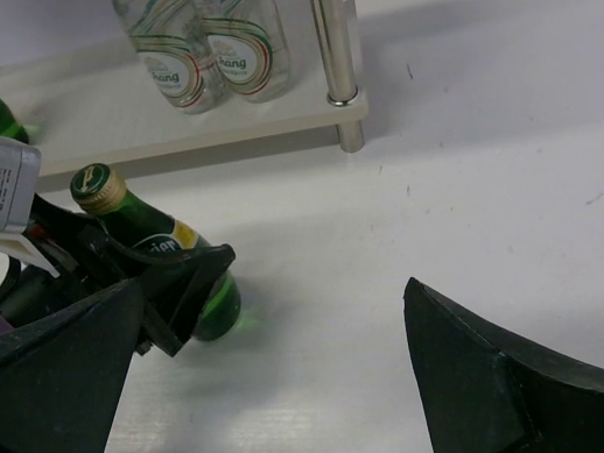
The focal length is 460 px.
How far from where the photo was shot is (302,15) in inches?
19.49

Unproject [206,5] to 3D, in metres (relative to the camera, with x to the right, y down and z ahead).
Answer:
(-0.073, -0.170, 0.352)

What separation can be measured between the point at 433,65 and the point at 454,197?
0.18m

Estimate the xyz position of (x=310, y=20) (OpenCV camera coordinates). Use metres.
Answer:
(0.009, -0.217, 0.487)

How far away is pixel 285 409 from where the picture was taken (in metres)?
0.34

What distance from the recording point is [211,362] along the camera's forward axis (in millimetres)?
373

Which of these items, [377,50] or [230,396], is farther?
[377,50]

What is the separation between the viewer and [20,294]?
0.806 ft

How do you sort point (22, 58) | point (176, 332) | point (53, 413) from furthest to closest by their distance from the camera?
1. point (22, 58)
2. point (176, 332)
3. point (53, 413)

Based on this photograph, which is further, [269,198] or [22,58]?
[22,58]

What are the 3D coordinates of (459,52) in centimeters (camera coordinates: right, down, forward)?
(17.2, -18.9, 50.7)

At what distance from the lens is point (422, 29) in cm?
54.2

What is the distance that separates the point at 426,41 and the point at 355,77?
0.17 m

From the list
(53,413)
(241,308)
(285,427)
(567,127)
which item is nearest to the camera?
(53,413)

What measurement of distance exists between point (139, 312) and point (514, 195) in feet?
1.15

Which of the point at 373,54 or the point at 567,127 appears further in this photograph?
the point at 373,54

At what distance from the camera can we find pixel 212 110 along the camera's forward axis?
44.2 cm

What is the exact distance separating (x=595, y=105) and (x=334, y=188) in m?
0.25

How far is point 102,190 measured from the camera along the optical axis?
9.59 inches

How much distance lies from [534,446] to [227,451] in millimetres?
307

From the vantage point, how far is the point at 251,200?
0.46 m

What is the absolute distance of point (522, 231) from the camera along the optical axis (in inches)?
14.91

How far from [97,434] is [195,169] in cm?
40.6
